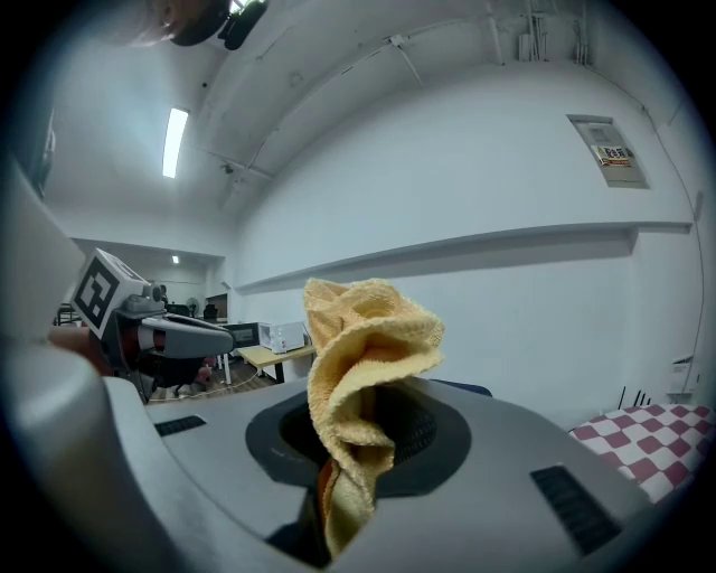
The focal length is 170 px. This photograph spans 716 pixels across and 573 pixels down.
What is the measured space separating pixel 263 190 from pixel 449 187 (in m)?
2.637

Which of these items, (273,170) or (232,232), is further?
(232,232)

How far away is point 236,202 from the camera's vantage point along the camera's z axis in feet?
7.923

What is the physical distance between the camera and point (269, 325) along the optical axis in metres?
1.290

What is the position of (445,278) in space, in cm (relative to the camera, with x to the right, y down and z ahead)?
(47.4, -5.1, 89.8)

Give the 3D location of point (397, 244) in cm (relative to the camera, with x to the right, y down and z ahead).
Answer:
(20.2, -24.0, 92.5)

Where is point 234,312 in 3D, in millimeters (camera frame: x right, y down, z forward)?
(-2405, 486, 2724)

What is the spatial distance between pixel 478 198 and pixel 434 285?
20.53 inches

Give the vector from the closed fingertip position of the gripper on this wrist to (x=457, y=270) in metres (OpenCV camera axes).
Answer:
(0.534, -0.146, 0.757)

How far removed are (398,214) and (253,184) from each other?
246.5 cm

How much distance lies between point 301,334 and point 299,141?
210.8 cm

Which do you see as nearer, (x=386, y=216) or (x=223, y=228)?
(x=386, y=216)

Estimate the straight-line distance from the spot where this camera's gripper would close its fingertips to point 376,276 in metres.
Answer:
1.071

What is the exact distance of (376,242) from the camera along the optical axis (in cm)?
100.7

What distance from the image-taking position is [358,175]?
3.665 ft

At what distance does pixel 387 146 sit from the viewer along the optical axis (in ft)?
3.218

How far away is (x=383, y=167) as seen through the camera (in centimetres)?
99.8

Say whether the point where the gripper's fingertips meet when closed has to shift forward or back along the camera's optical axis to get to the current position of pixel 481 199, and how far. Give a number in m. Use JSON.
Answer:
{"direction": "forward", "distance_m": 0.561}

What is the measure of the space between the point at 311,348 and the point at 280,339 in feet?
1.062

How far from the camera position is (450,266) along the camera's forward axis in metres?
0.885

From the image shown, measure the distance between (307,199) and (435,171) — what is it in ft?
3.812

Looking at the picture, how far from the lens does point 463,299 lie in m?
0.836

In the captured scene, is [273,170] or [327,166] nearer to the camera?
[327,166]

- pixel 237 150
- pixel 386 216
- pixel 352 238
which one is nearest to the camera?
pixel 386 216

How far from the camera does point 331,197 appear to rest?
126.5 cm

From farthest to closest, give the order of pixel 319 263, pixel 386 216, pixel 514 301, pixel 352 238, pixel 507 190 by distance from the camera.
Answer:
1. pixel 319 263
2. pixel 352 238
3. pixel 386 216
4. pixel 514 301
5. pixel 507 190

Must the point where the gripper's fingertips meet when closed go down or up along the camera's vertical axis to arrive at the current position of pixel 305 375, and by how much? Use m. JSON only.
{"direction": "down", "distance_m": 0.851}
